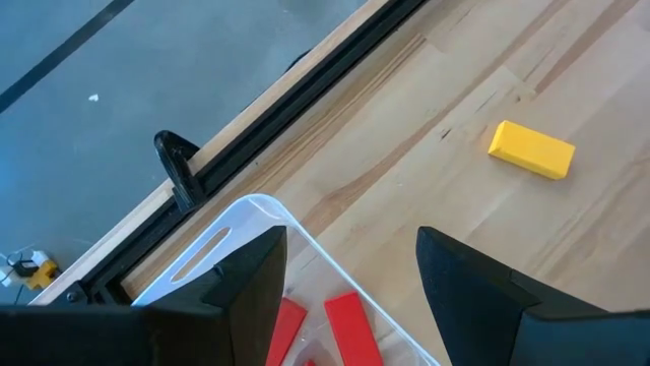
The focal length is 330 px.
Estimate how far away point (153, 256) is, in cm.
30.5
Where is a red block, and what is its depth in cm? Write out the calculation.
Location: (343, 308)
Edges: (335, 339), (369, 327)
Apparent size = √((369 - 335)² + (339 - 327)²) = 36 px
Actual size ≈ 2.9 cm
Distance = focal length · actual size / apparent size = 330 · 2.9 / 36 = 26.6 cm
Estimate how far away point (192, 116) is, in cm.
131.6
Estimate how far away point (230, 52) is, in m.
1.351
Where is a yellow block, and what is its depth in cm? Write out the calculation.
Location: (535, 151)
Edges: (495, 136), (569, 164)
Apparent size = √((569 - 495)² + (164 - 136)²) = 79 px
Actual size ≈ 6.3 cm
Distance = focal length · actual size / apparent size = 330 · 6.3 / 79 = 26.3 cm
